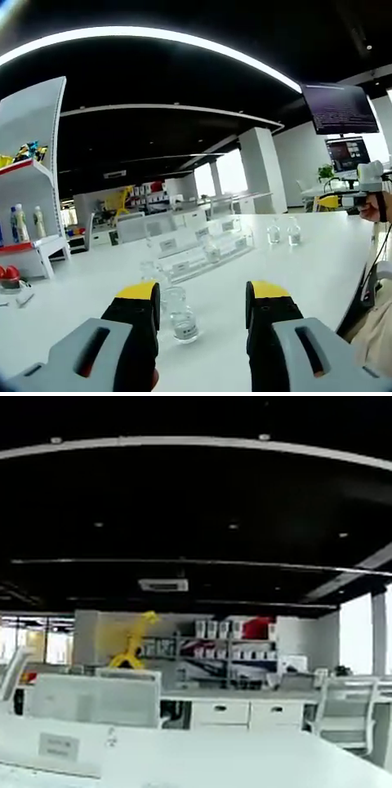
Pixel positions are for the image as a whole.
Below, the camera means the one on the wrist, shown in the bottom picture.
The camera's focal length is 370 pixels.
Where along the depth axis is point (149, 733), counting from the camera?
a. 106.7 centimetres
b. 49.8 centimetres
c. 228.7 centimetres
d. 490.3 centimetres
a.
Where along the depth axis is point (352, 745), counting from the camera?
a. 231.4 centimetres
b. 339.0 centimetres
a.
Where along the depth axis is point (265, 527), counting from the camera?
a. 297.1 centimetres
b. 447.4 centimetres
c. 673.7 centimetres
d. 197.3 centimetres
b.
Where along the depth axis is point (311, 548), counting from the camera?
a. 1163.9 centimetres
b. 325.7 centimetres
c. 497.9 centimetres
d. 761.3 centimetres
c.
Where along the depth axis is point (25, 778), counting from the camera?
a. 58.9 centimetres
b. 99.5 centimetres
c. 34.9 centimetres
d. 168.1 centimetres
c.
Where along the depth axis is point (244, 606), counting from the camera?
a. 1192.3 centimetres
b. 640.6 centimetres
b.
